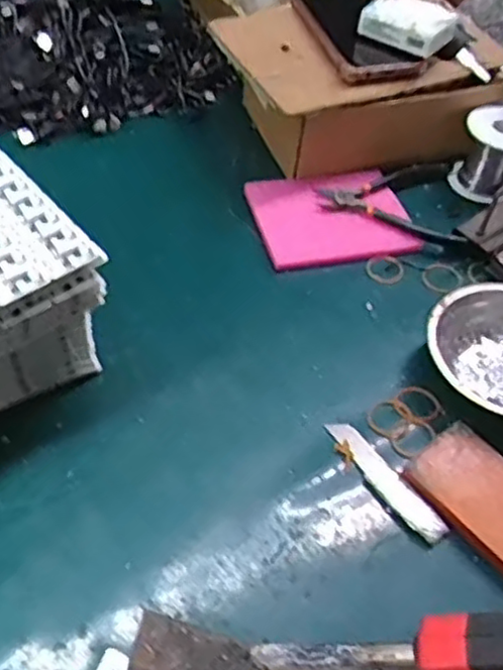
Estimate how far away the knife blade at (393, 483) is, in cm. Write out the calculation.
Edge pixels: (328, 424), (440, 540)
Real size across the line of sight ≈ 11.3 cm
Apparent size = √((440 − 328)² + (540 − 424)²) = 161 px
Focal length ≈ 710 px
Depth = focal length × real size ÷ apparent size = 710 × 11.3 ÷ 161 = 49.8 cm
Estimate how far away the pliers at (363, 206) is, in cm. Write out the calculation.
Edge pixels: (319, 195), (451, 165)
Real size across the line of sight ≈ 13.3 cm
Apparent size = √((451 − 319)² + (195 − 165)²) = 135 px
Depth = focal length × real size ÷ apparent size = 710 × 13.3 ÷ 135 = 69.9 cm
